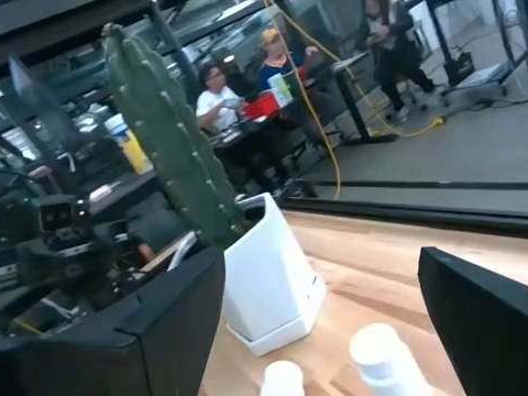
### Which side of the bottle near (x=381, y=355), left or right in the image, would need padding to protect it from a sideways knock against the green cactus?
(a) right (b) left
(b) left

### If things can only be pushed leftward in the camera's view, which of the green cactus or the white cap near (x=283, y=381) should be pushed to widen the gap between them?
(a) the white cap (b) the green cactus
(b) the green cactus

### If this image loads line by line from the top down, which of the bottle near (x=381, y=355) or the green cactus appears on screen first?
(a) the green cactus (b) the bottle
(a) the green cactus

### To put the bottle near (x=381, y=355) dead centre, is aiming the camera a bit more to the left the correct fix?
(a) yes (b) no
(b) no

